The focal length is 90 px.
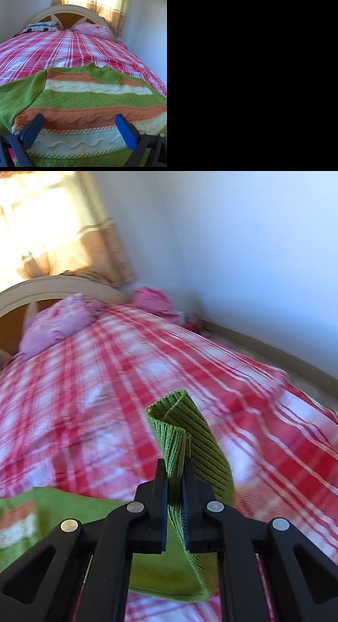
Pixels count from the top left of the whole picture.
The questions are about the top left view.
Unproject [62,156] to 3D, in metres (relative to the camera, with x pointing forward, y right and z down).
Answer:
(0.071, -0.024, 0.086)

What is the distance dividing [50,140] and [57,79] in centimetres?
13.7

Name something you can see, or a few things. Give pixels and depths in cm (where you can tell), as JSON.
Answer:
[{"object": "cream headboard", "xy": [67, 10]}, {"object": "small knitted sweater", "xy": [81, 98], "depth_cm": 15.2}, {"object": "red plaid bedspread", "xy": [54, 50], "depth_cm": 34.6}]

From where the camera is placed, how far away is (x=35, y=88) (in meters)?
0.14

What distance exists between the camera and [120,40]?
1570mm

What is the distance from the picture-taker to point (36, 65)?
0.755ft

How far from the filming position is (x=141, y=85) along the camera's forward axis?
0.858 ft

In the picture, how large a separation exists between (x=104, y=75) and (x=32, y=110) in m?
0.21

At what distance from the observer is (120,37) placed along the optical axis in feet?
5.03

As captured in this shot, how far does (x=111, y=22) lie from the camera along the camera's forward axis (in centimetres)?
132.9

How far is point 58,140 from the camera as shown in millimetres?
84

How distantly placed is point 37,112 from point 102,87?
0.15 meters

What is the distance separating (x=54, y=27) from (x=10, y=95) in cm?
137.2

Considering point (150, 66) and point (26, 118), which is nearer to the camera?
point (26, 118)

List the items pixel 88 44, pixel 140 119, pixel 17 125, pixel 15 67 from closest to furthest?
pixel 17 125, pixel 140 119, pixel 15 67, pixel 88 44

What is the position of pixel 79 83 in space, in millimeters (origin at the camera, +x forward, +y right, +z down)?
(193, -10, 1)

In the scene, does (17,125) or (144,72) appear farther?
(144,72)

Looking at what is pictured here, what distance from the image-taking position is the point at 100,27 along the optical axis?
112.5cm
